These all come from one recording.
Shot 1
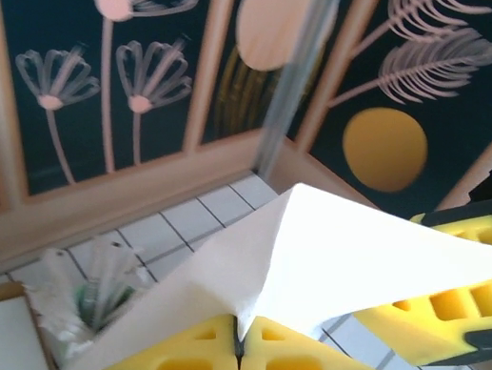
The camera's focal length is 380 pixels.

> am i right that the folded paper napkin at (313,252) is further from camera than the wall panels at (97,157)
Nope
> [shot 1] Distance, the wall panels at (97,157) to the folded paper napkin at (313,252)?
Around 60.7 cm, point to point.
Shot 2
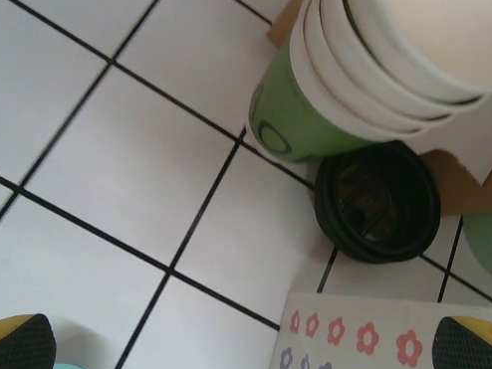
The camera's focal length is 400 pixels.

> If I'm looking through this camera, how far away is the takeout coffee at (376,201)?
28.3 cm, roughly.
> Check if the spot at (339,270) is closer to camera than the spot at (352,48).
Nope
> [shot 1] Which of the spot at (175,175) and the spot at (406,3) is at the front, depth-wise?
The spot at (406,3) is closer.
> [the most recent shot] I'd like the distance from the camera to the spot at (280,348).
About 24.8 cm from the camera.
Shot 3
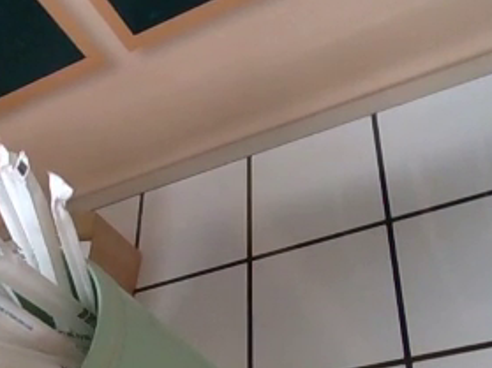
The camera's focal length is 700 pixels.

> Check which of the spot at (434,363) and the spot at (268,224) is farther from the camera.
The spot at (268,224), it's more distant.
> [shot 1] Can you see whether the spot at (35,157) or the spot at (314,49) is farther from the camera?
The spot at (314,49) is further.
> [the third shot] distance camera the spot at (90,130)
It's about 59.0 cm away.
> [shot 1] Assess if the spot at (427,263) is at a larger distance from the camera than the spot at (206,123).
Nope
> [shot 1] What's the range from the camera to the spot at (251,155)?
It's roughly 99.3 cm from the lens.
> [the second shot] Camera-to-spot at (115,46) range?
Somewhere near 26.0 cm.
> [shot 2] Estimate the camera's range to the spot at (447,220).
I'd say 32.8 cm.
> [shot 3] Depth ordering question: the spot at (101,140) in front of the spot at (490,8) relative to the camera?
Nope
